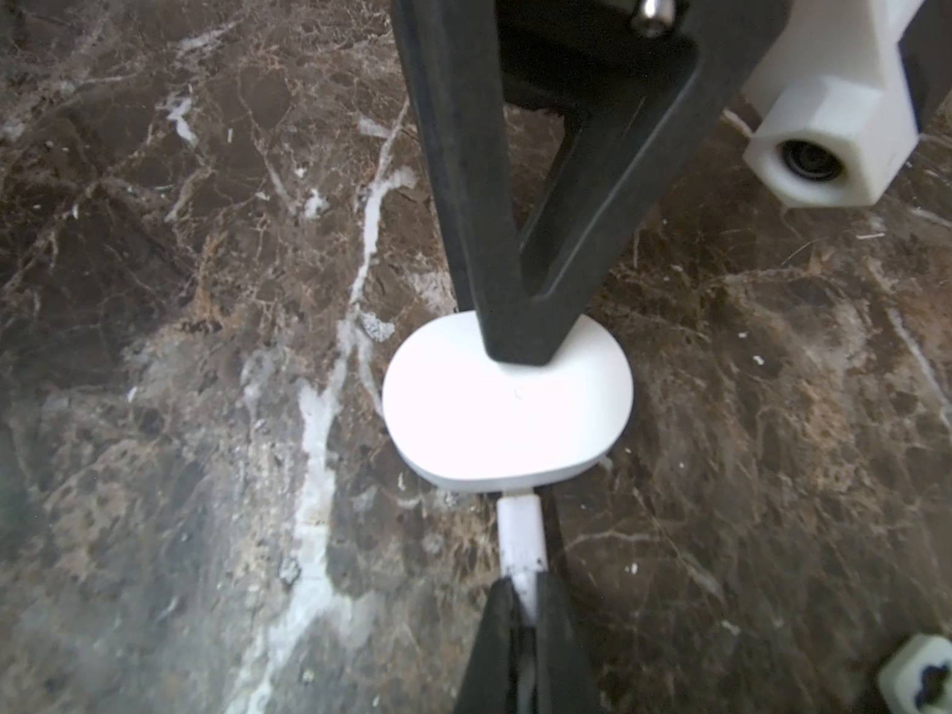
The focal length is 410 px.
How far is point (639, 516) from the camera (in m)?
0.111
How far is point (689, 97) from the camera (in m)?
0.074
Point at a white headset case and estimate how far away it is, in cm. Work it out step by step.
Pixel: (508, 409)
Edge pixels: (382, 401), (632, 401)
Apparent size = 632 - 382 = 250 px
Actual size ≈ 5.9 cm
Depth = focal length × actual size / apparent size = 410 × 5.9 / 250 = 9.7 cm
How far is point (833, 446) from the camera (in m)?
0.124
